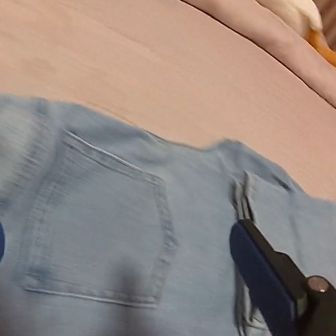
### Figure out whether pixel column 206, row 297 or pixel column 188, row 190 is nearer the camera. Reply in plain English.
In the comparison between pixel column 188, row 190 and pixel column 206, row 297, the closer to the camera is pixel column 206, row 297.

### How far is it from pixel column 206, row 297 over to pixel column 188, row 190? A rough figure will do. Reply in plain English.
The straight-line distance between pixel column 206, row 297 and pixel column 188, row 190 is 10 cm.

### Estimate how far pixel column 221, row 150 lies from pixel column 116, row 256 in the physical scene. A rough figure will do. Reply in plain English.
In the real scene, pixel column 116, row 256 and pixel column 221, row 150 are separated by 17 cm, point to point.

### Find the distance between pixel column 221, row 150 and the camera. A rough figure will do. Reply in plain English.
Looking through the camera, pixel column 221, row 150 is about 32 cm away.

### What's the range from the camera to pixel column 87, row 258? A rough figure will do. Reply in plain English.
The camera depth at pixel column 87, row 258 is 18 cm.

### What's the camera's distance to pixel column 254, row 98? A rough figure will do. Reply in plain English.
Pixel column 254, row 98 sits 49 cm from the camera.

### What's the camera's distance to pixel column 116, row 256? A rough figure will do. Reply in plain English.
The camera is separated from pixel column 116, row 256 by 20 cm.

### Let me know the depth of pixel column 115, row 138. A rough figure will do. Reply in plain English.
From the viewpoint of this photo, pixel column 115, row 138 is 25 cm away.

